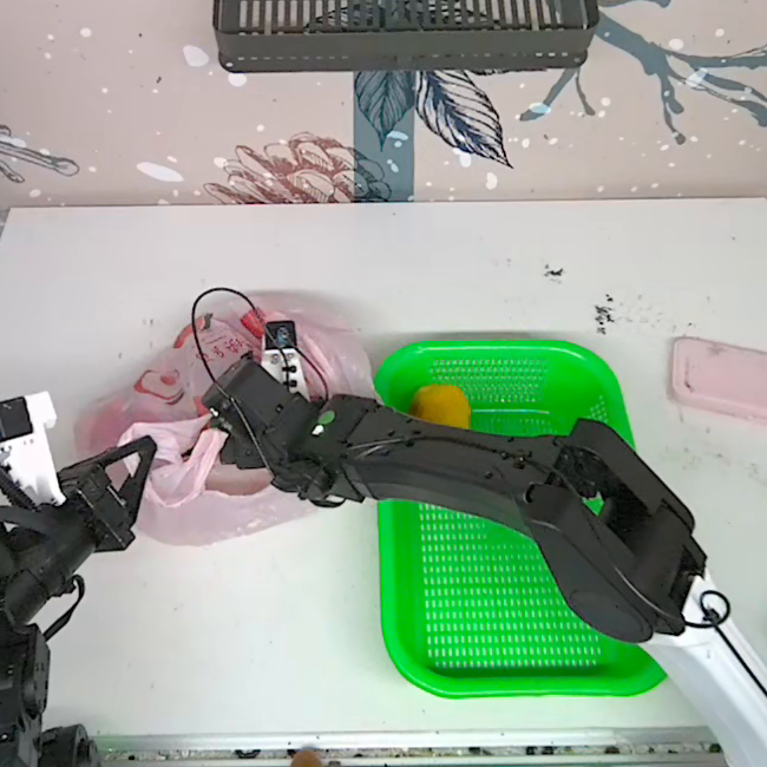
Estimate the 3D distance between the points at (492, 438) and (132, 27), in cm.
73.7
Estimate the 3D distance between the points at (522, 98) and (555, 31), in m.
0.213
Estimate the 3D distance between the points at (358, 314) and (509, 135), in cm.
34.5
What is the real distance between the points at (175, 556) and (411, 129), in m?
0.647
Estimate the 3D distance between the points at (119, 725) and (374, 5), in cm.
86.5
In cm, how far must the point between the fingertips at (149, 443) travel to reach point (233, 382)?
9.7
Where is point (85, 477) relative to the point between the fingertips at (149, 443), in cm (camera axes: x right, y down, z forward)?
-2.6, 0.8, -9.8
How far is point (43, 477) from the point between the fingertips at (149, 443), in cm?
10.7
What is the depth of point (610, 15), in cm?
107.4
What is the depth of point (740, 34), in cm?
109.0
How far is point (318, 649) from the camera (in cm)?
85.6
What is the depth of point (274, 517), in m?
0.842
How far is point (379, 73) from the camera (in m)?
1.139
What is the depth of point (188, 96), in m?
1.154
